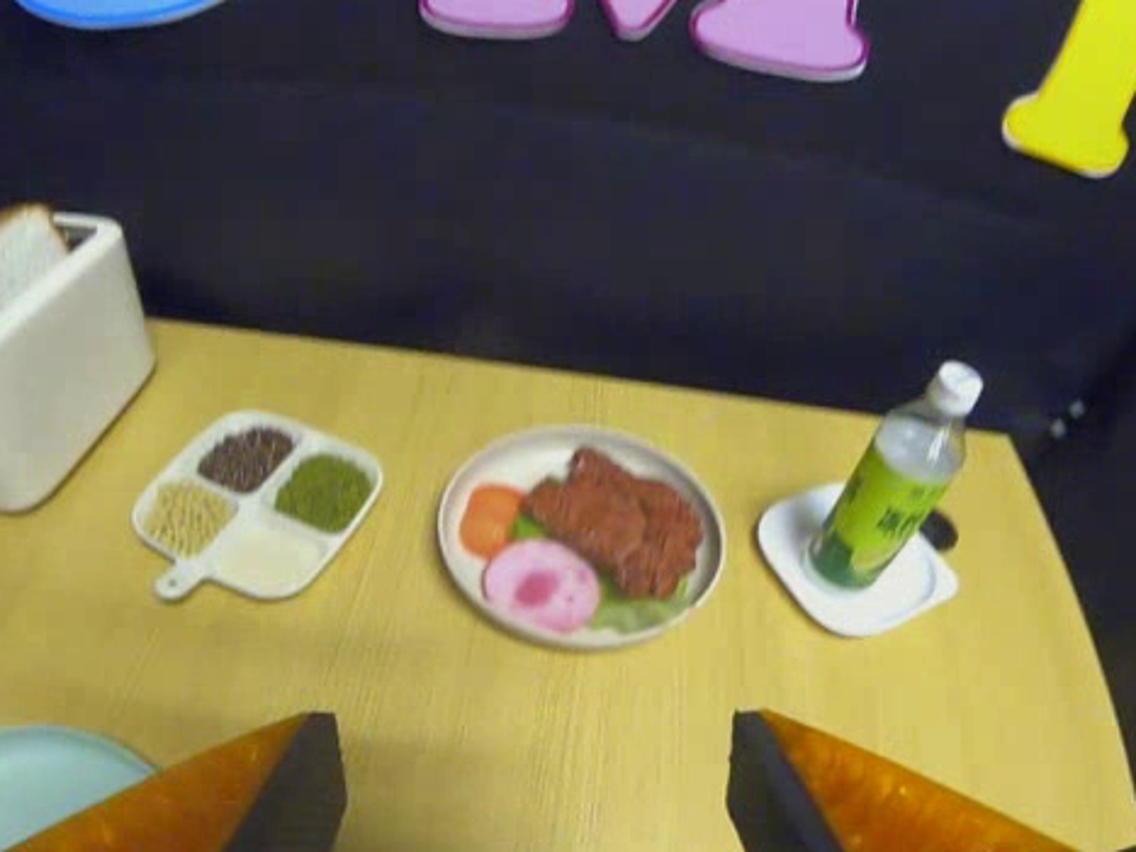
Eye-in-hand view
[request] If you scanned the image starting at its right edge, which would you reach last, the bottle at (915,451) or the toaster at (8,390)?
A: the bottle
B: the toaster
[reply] B
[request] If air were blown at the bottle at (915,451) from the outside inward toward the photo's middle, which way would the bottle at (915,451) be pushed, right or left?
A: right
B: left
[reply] B
